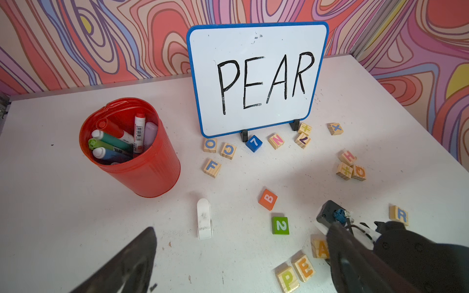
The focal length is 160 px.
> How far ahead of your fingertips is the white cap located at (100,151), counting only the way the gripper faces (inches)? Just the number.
5.3
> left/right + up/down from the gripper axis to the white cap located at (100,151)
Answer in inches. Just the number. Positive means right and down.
[-7.3, 0.9]
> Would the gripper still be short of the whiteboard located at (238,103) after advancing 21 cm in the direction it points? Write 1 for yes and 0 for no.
1
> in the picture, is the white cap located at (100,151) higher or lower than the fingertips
higher
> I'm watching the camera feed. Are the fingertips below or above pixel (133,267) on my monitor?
above
